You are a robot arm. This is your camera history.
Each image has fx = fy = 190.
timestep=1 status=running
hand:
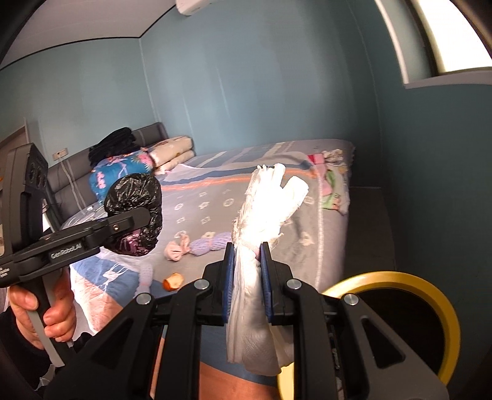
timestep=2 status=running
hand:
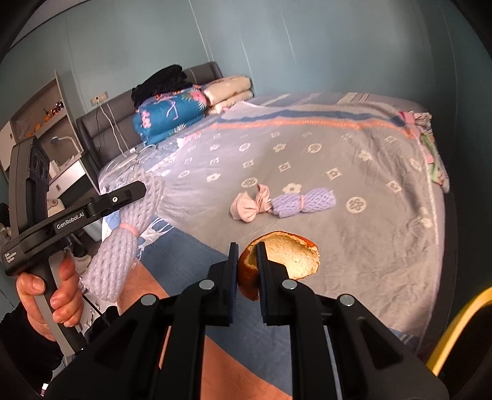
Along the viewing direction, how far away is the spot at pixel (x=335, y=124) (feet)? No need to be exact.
2
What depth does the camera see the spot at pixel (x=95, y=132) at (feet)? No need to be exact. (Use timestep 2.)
4
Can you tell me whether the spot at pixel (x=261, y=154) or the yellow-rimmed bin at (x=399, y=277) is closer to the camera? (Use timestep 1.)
yellow-rimmed bin at (x=399, y=277)
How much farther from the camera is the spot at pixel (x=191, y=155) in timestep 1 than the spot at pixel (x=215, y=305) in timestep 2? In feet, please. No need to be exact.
7
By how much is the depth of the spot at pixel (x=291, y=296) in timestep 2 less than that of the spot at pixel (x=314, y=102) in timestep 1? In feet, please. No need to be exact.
4
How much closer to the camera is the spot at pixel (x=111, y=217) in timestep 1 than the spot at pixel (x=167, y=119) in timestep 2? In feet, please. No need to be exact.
4
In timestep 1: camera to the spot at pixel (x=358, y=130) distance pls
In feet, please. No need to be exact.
4
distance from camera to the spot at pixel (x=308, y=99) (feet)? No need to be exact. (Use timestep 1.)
5
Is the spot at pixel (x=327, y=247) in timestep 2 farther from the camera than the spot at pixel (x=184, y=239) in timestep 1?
No
